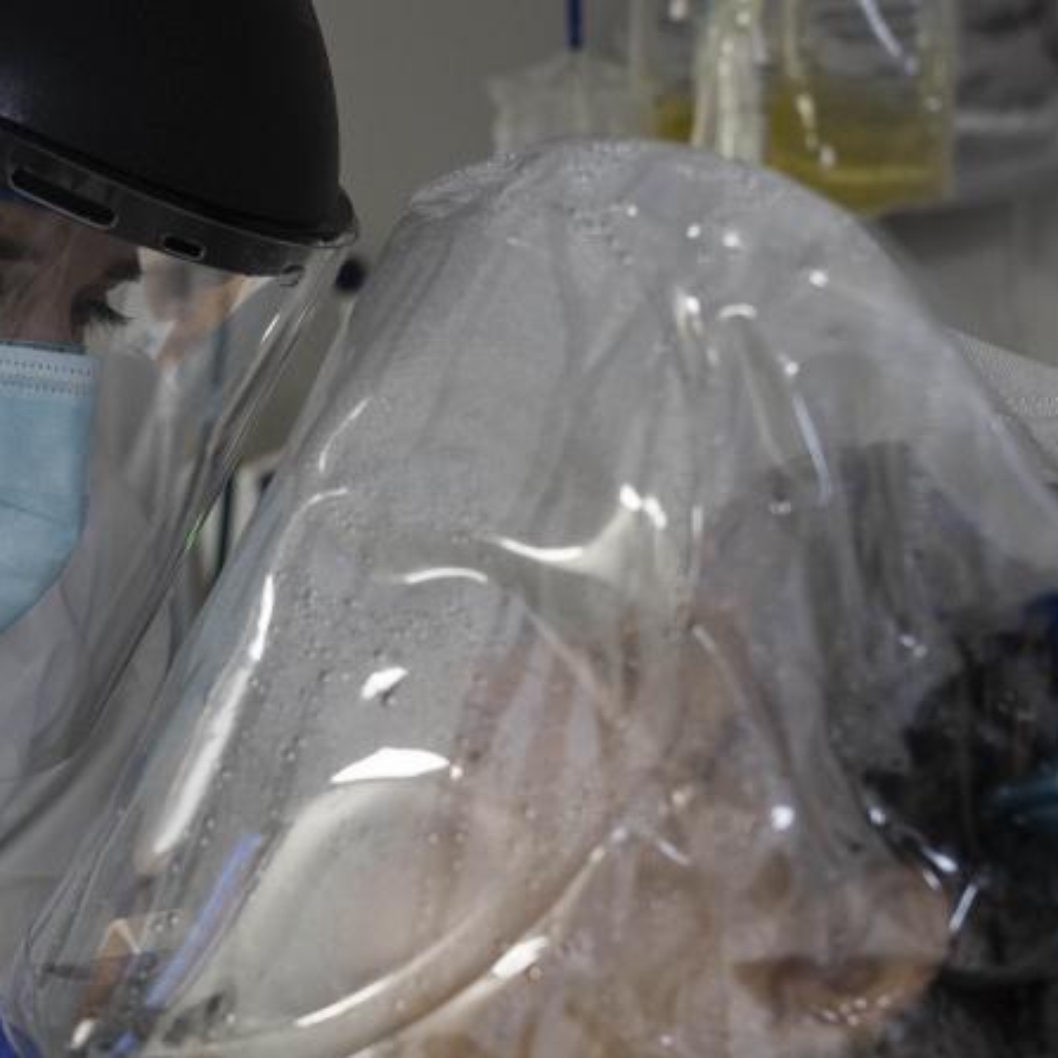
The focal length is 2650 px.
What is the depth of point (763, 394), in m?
0.780
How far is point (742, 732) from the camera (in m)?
0.749
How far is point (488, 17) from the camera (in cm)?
162.3
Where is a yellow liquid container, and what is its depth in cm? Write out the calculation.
Position in the image: (860, 143)
Opposite edges: (765, 119), (947, 166)
Apparent size = √((947 - 765)² + (166 - 119)²) = 188 px
Actual size ≈ 9.0 cm
Distance = focal length · actual size / apparent size = 2650 · 9.0 / 188 = 126.9 cm
